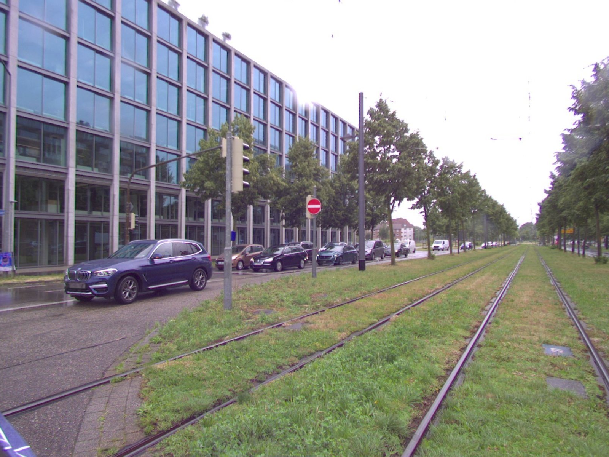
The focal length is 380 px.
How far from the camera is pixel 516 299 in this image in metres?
10.6

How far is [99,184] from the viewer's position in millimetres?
31146

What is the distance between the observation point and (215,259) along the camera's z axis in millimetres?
13115

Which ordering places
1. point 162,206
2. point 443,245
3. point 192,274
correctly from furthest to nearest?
point 443,245
point 162,206
point 192,274

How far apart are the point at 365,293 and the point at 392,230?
12191mm

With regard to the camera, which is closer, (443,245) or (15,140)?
(15,140)

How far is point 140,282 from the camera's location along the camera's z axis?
10057mm

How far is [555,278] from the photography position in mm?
17421

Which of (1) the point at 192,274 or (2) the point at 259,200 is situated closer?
(1) the point at 192,274

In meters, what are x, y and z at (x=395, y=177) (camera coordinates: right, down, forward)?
(4.97, -2.71, 21.03)

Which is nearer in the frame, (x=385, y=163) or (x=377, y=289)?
(x=377, y=289)

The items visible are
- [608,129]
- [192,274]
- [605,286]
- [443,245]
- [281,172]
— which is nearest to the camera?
[192,274]

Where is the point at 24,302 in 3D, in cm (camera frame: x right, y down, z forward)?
(-806, 207, 1068)

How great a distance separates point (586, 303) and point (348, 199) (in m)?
37.7

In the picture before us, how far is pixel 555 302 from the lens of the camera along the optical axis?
9895mm

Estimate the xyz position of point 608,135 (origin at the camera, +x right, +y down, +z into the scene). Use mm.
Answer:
(13498, -4002, 17344)

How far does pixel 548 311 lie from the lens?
8.67 meters

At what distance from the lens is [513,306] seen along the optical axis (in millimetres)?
9173

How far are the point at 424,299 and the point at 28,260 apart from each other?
140 ft

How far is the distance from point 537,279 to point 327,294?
1082 centimetres

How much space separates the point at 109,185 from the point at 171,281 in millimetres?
24932

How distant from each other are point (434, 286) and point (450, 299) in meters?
3.28

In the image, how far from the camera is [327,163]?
67961mm
